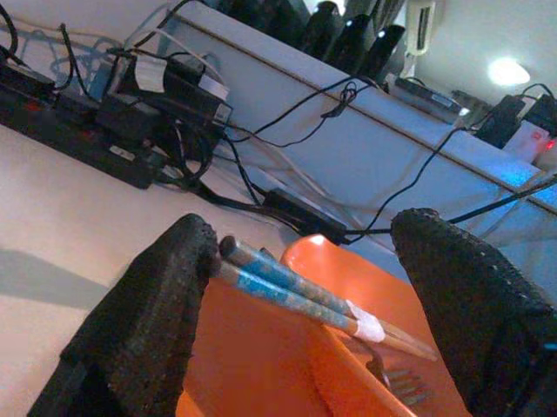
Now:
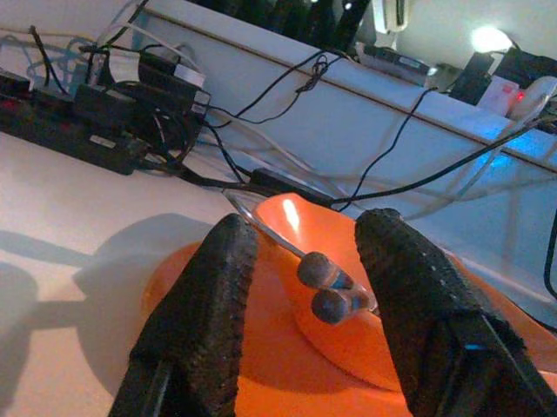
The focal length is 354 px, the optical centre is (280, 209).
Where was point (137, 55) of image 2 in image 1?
[164, 62]
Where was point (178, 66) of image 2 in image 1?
[203, 77]
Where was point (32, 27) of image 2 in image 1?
[62, 25]
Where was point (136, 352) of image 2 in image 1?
on the gripper
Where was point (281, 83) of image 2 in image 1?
[307, 105]
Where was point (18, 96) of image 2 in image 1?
[41, 98]
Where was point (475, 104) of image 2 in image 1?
[501, 147]
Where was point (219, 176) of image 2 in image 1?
[234, 195]
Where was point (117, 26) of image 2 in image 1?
[146, 31]
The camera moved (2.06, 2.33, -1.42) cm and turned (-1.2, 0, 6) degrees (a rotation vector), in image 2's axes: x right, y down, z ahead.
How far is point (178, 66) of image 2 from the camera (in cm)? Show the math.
Same point in image 1: (203, 77)
Lens distortion: small
With the camera's turn undone = (203, 77) rotated by (1.2, 0, -6) degrees = (189, 77)
Parallax in x = 189 - 178 = 11 px
Pixels from centre = 189 - 280 = -91 px
Depth = (focal length · move right - pixels from centre · move ahead) / parallax = (354 · 2.06 - (-91) · (-1.42)) / 11 = (729.24 - 129.22) / 11 = 600.02 / 11 = 54.5 cm
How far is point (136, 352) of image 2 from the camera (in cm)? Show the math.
Same point in image 1: it moves with the camera, so can't triangulate
Depth by eye ≈ 6.2 cm
